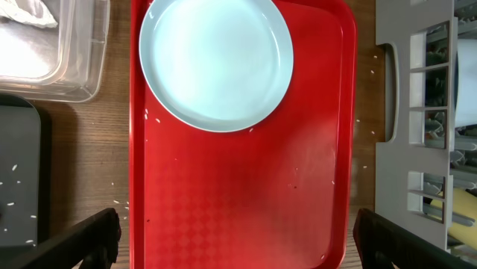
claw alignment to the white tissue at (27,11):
7.9 inches left; 3.0 inches up.
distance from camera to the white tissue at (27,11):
8.9 inches.
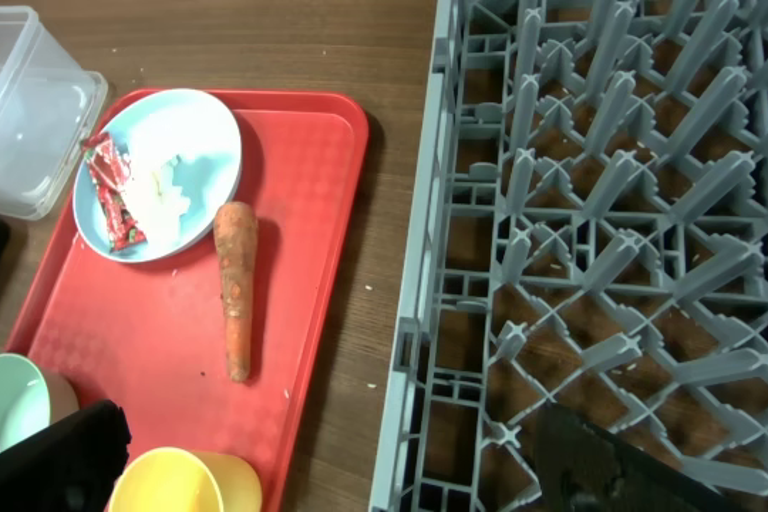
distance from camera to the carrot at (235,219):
14.7 inches.
